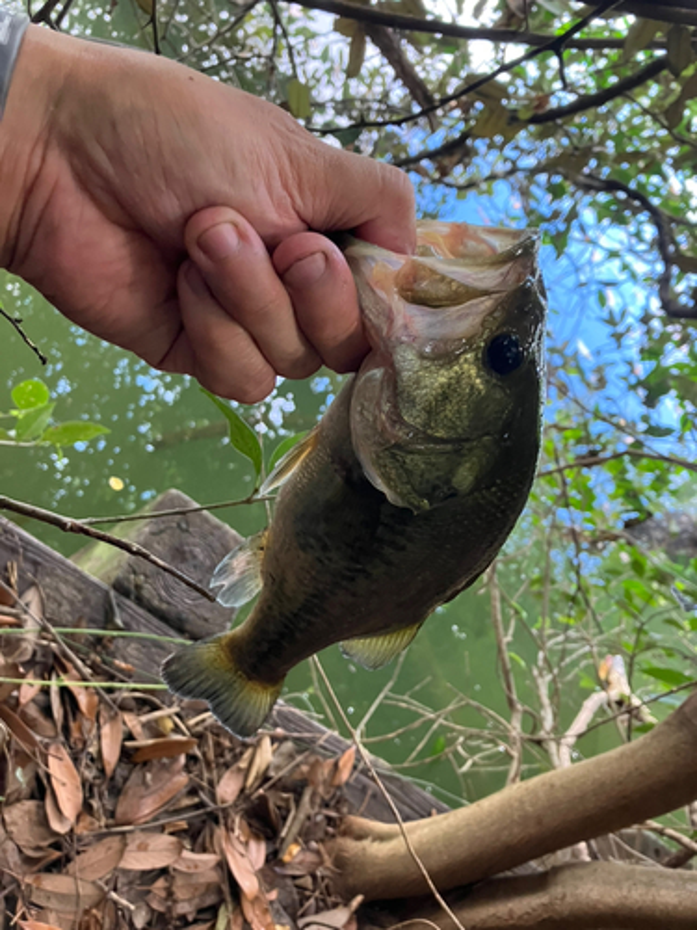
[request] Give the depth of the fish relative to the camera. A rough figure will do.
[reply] 12 inches
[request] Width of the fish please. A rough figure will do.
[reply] 3 inches
